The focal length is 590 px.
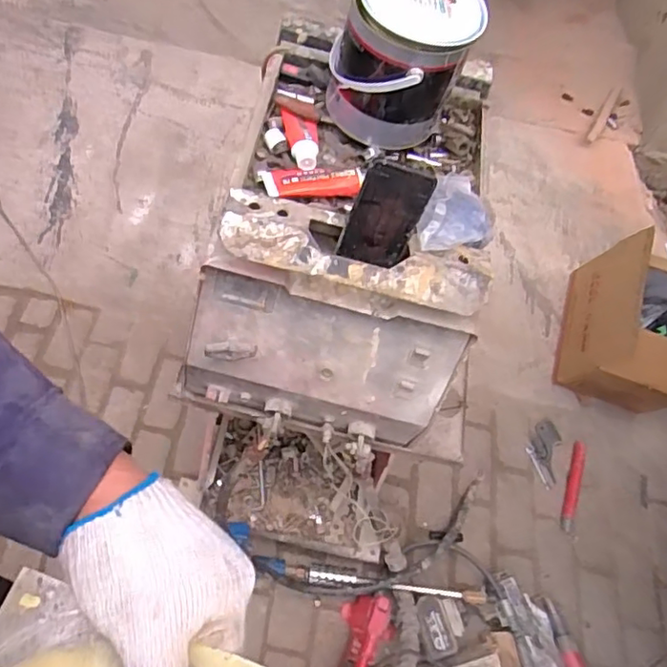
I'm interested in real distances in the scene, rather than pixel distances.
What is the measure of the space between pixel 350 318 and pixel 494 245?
3.757 ft

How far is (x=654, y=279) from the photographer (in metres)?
1.647

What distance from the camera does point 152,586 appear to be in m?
0.292

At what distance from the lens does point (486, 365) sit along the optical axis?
1.677 meters

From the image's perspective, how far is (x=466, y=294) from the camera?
68.8cm

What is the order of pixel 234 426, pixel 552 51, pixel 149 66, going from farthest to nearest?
pixel 552 51, pixel 149 66, pixel 234 426

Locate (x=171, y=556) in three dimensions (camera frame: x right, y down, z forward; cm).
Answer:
(-8.2, 11.2, 30.2)

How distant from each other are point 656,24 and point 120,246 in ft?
6.049

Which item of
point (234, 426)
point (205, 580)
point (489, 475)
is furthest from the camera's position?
point (489, 475)

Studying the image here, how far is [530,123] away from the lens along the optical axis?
1.873m

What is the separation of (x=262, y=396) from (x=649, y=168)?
5.667 ft

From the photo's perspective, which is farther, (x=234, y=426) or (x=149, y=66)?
(x=149, y=66)

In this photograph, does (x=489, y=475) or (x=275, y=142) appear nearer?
(x=275, y=142)

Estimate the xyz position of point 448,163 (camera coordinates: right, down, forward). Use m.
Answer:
(0.160, -0.237, 0.822)

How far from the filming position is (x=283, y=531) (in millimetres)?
1279

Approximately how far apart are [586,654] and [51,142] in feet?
6.340

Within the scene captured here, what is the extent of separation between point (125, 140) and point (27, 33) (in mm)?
540

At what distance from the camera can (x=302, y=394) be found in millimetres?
812

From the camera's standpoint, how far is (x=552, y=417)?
165.7 cm

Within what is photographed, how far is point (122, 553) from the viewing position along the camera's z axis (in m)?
0.292

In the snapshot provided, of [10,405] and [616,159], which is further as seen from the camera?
[616,159]

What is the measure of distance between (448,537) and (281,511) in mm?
394

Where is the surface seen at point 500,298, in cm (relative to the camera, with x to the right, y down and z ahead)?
(47.8, -10.5, 174.2)
